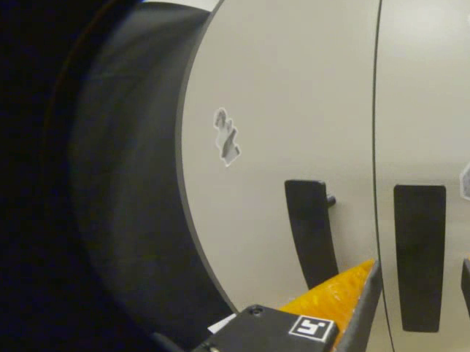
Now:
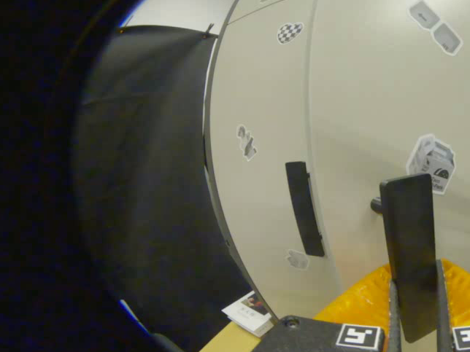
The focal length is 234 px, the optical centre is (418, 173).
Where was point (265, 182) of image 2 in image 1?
[253, 202]
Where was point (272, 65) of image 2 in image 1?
[283, 20]
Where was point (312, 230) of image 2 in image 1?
hidden
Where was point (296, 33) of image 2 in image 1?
out of view
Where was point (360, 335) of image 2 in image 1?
on the gripper
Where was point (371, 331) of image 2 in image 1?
on the gripper
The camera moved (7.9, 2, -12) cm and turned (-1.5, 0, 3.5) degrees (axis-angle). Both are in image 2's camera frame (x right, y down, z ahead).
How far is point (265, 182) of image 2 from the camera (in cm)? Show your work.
In image 1: (253, 202)
Lens distortion: too large to triangulate
Estimated depth ≈ 29.6 cm
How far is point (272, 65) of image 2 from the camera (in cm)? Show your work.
In image 1: (283, 20)
Lens distortion: too large to triangulate
Estimated depth ≈ 26.5 cm
